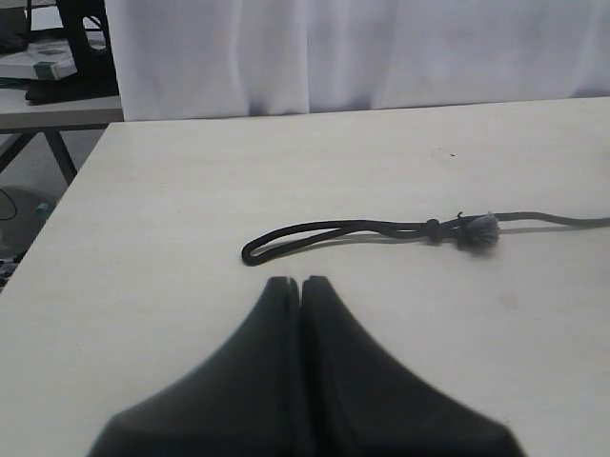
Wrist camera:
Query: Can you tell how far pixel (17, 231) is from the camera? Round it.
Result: about 1.48 m
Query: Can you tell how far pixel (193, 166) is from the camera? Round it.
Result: about 0.57 m
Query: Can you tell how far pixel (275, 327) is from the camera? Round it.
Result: about 0.09 m
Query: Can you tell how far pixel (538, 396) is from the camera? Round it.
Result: about 0.30 m
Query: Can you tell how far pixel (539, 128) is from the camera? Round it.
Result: about 0.62 m
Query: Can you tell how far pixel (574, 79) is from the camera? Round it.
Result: about 0.69 m
